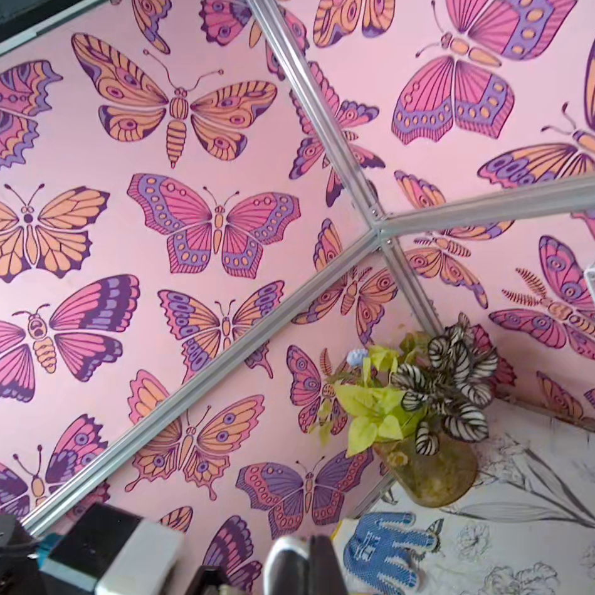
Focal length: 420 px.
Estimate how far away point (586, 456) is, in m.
0.66
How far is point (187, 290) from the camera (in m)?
0.74
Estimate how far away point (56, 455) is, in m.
0.69
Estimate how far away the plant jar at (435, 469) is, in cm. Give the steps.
True size ≈ 14.9 cm
Edge pixels: (393, 475), (477, 465)
Apparent size = sqrt((477 - 393)^2 + (475 - 465)^2) = 85 px
Depth = focal length * true size / apparent size = 420 * 14.9 / 85 = 73.6 cm
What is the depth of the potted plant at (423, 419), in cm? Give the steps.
True size ≈ 21.3 cm
Edge pixels: (348, 446), (493, 395)
Apparent size = sqrt((493 - 348)^2 + (446 - 395)^2) = 154 px
Depth = focal length * true size / apparent size = 420 * 21.3 / 154 = 58.1 cm
